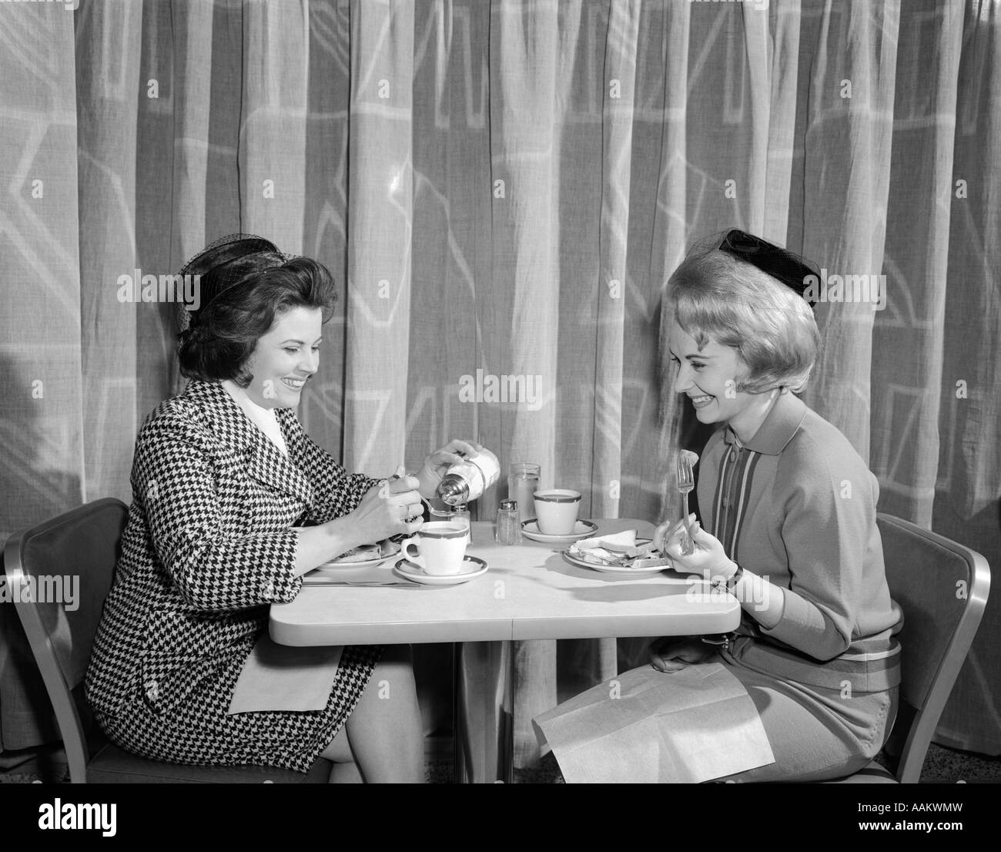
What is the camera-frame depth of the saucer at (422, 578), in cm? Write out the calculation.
Edges: (394, 573), (488, 568)
Physical size across the view ~ 13.9 cm
Apparent size = sqrt((488 - 394)**2 + (573 - 568)**2) = 94 px
Focal length ~ 870 px
Depth = focal length * physical size / apparent size = 870 * 13.9 / 94 = 128.6 cm
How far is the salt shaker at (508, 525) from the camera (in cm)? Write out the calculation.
Edges: (508, 499), (508, 545)
Physical size across the view ~ 8.2 cm
Apparent size = 545 - 499 = 46 px
Depth = focal length * physical size / apparent size = 870 * 8.2 / 46 = 155.1 cm
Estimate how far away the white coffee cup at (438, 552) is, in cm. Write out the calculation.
Edges: (401, 547), (466, 547)
Physical size across the view ~ 9.7 cm
Apparent size = 466 - 401 = 65 px
Depth = focal length * physical size / apparent size = 870 * 9.7 / 65 = 129.8 cm
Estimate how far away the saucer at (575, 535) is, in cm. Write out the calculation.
Edges: (521, 530), (596, 532)
Physical size across the view ~ 13.7 cm
Apparent size = sqrt((596 - 521)**2 + (532 - 530)**2) = 75 px
Depth = focal length * physical size / apparent size = 870 * 13.7 / 75 = 158.9 cm
